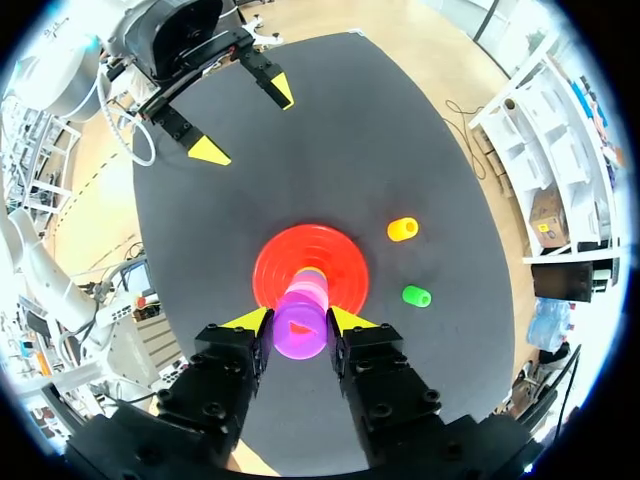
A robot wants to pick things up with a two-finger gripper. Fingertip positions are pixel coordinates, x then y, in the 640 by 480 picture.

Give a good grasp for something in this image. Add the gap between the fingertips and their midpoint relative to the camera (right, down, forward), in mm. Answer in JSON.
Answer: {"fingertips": [[408, 309], [420, 281]], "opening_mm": 46, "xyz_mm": [162, 94, 281]}

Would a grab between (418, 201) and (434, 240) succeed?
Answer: No

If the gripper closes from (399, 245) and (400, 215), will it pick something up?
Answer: Yes

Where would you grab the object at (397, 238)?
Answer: [[395, 213], [404, 246]]

